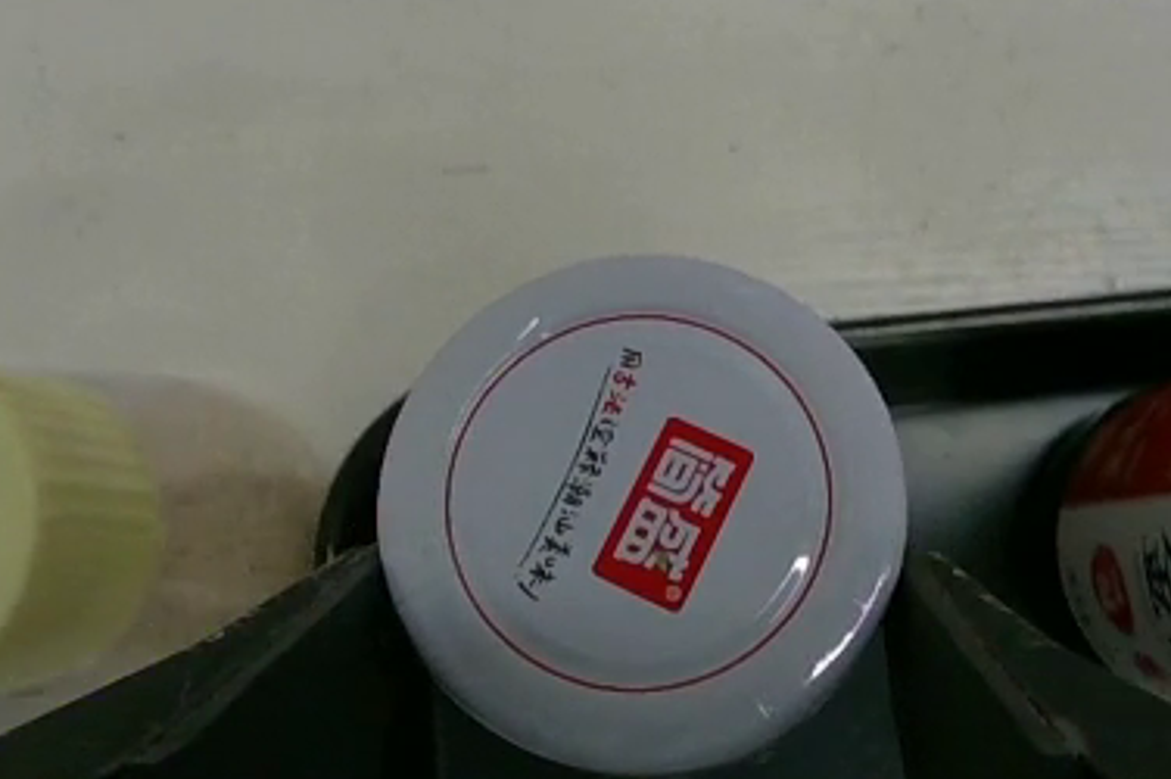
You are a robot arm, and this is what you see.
(1) Could a parallel gripper set to 9 cm close around the white-lidded jar at column 646, row 475?
Solution: yep
(2) I want to know how far the white-lidded jar at column 646, row 475 is from the camera. [centimetres] A rough figure will do. Digits only.
Solution: 14
